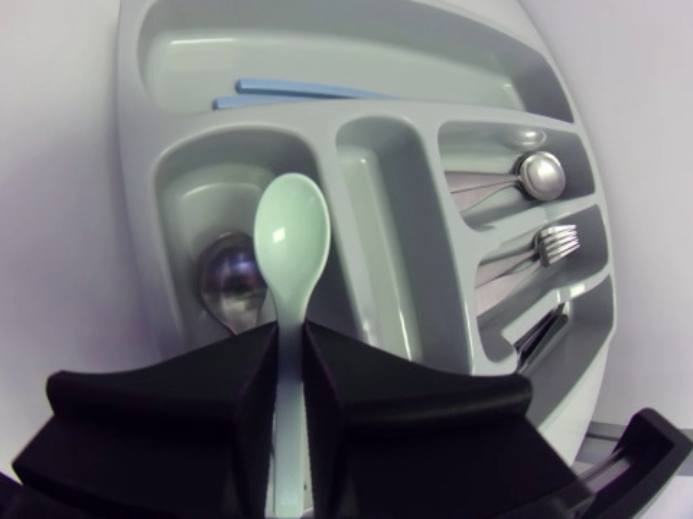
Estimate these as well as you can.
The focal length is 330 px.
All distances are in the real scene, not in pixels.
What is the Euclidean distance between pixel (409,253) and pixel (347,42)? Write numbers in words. thirteen centimetres
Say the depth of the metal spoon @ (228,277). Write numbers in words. twelve centimetres
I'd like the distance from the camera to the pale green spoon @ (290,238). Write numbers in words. eleven centimetres
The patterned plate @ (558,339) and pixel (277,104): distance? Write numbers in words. not in view
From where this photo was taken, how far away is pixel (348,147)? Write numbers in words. fourteen centimetres
